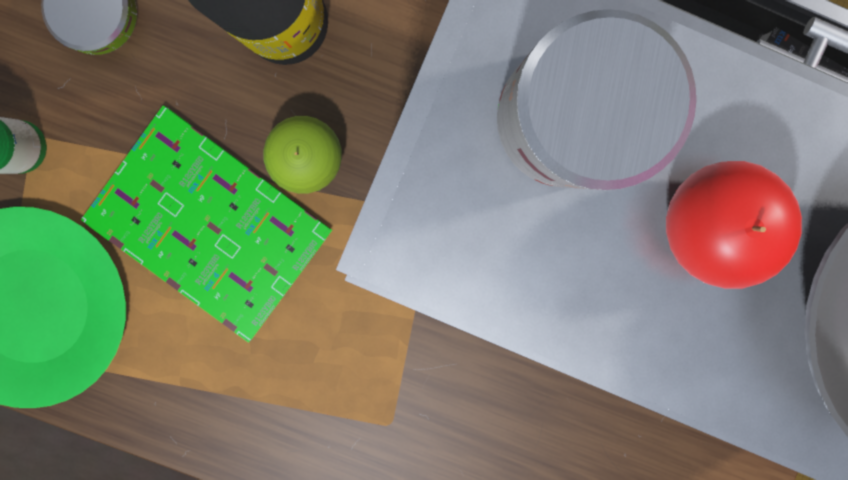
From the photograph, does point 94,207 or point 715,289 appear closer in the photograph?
point 715,289

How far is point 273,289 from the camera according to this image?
2.873 ft

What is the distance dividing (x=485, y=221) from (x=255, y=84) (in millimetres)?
481

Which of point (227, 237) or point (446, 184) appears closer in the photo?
point (446, 184)

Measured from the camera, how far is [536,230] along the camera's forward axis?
462 mm

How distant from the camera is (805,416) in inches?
18.48

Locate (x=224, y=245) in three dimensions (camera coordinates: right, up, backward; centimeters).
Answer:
(-20.4, -0.6, -87.2)

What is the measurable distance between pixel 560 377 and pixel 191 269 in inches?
15.68

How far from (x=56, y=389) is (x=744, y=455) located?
2.363 feet

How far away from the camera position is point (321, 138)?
0.813m

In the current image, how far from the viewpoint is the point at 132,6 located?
84.8cm

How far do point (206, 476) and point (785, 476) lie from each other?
0.611 m

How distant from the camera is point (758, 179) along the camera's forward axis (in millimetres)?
409

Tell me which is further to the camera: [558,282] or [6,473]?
[6,473]

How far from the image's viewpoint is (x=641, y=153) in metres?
0.350

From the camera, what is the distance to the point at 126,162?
0.867m

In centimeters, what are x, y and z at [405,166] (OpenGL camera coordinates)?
(-1.0, 4.0, -45.9)
